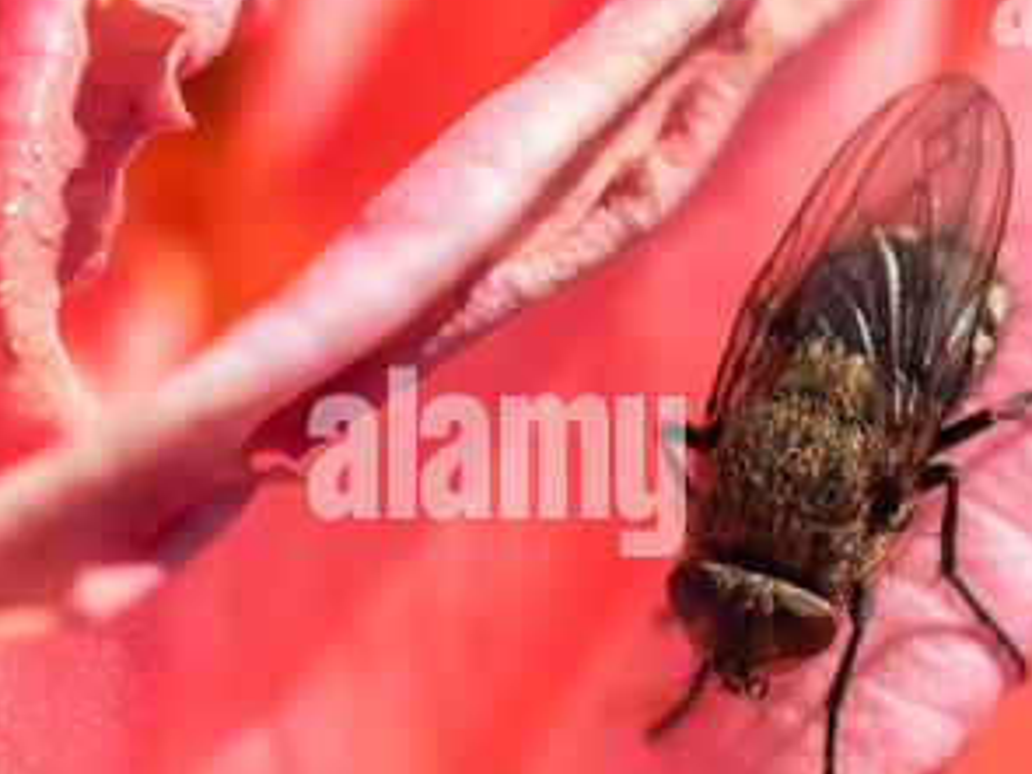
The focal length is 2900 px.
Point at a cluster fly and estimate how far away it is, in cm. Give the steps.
Position in the image: (851, 401)
Opposite edges: (662, 730), (963, 78)
Size in pixels = sqrt((963 - 662)**2 + (730 - 78)**2) = 718 px
Real size ~ 1.0 cm
Depth = focal length * real size / size in pixels = 2900 * 1.0 / 718 = 4.0 cm
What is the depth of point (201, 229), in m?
0.047
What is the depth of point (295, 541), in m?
0.038
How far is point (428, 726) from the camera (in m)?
0.040
